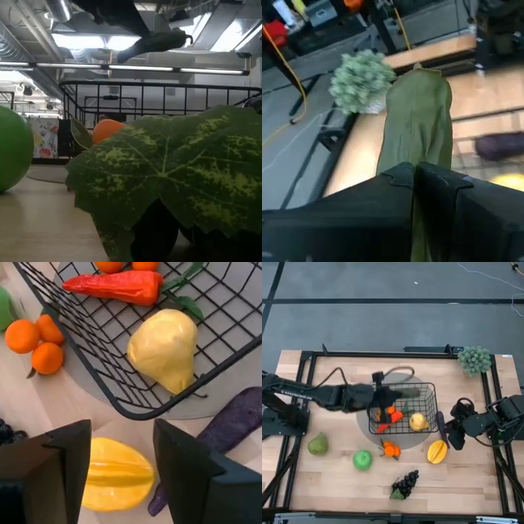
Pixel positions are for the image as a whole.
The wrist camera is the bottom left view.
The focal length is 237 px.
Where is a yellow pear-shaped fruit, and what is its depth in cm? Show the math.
Position in the image: (163, 349)
Opposite edges: (149, 377), (189, 316)
Size in the image = sqrt((189 - 149)^2 + (377 - 316)^2) = 73 px
Actual size ≈ 7.0 cm
Distance from the camera = focal length * actual size / size in the image = 237 * 7.0 / 73 = 22.7 cm
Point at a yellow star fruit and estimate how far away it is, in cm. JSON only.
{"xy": [112, 475], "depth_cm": 20.4}
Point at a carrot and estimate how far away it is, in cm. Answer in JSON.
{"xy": [115, 285], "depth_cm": 30.1}
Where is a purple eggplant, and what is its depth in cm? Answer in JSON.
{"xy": [229, 426], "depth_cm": 21.0}
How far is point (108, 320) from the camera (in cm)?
32.6
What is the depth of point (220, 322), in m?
0.276
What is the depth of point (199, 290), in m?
0.291
